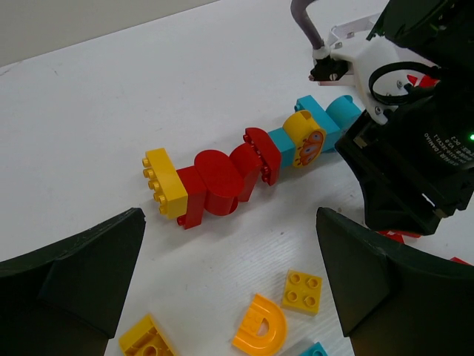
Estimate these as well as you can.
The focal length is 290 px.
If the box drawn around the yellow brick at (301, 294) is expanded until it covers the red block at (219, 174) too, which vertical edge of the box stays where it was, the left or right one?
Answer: Right.
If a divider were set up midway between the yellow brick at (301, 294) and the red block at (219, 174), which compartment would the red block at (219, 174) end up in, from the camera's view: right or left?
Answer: Left.
